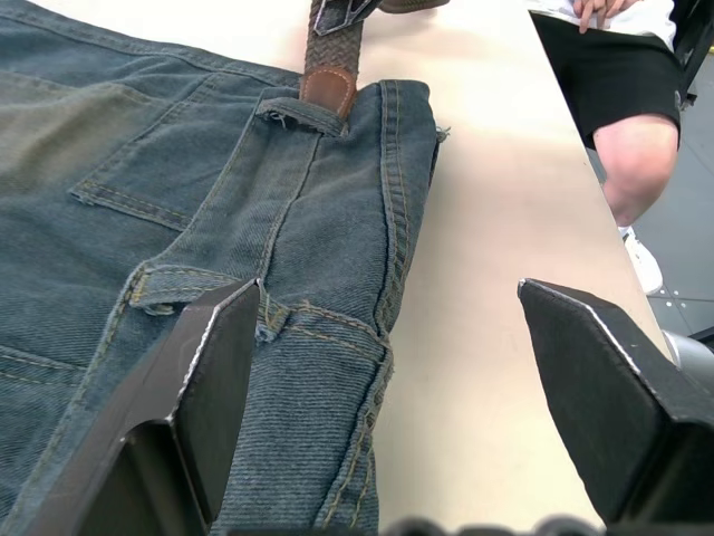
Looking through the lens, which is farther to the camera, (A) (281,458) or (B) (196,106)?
(B) (196,106)

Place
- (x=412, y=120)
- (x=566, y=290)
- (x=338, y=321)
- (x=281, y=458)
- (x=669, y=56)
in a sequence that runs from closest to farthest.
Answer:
(x=566, y=290) → (x=281, y=458) → (x=338, y=321) → (x=412, y=120) → (x=669, y=56)

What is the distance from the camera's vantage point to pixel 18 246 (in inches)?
7.17

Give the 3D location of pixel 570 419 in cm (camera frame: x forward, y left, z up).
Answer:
(8.0, -3.9, -2.8)

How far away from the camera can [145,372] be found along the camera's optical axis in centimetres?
6.4

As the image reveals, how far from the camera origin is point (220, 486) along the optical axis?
0.238 ft

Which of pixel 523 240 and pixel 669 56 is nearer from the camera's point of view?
pixel 523 240

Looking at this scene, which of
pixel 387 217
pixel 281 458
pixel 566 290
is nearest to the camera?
pixel 566 290

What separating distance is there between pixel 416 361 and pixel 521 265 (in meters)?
0.082

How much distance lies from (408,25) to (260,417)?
16.19 inches

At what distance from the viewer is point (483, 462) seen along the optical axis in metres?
0.153

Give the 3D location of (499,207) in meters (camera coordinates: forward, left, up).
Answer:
(0.249, -0.081, 0.034)

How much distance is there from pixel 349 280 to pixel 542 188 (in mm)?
160

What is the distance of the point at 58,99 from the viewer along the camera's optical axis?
260 mm

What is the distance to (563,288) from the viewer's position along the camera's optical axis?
0.091 meters

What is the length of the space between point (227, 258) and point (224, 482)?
117mm

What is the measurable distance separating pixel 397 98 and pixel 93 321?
0.619 feet

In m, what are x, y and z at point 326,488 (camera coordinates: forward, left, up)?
(0.116, 0.008, -0.059)

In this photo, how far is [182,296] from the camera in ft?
0.505

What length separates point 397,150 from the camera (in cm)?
22.7

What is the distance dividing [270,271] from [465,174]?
0.486ft

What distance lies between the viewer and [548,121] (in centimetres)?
32.4

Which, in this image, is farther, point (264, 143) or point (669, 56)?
point (669, 56)
